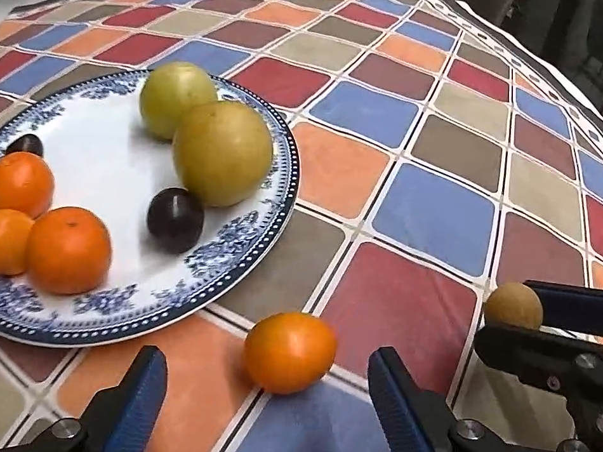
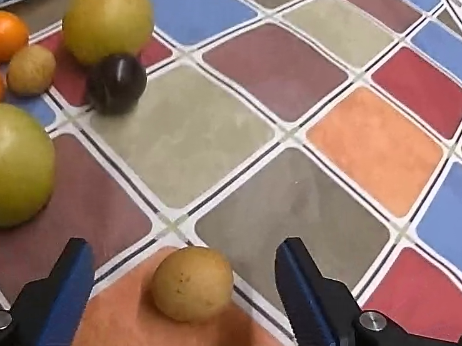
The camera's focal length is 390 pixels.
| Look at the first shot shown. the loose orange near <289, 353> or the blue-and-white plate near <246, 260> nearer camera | The loose orange. |
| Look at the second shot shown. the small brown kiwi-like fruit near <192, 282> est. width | 0.03 m. |
